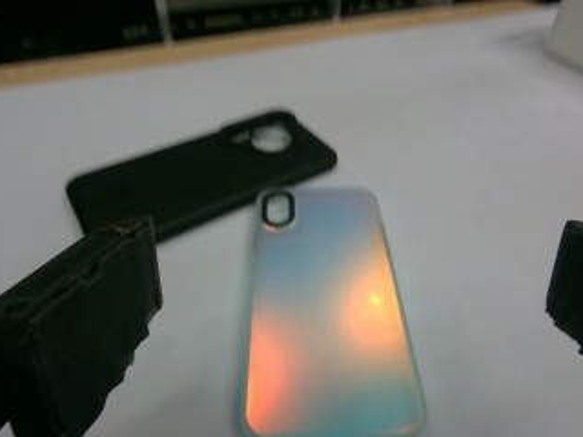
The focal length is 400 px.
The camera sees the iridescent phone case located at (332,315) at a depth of 7.5 inches.
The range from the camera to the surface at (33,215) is 9.3 inches.
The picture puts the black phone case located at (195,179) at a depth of 9.8 inches.
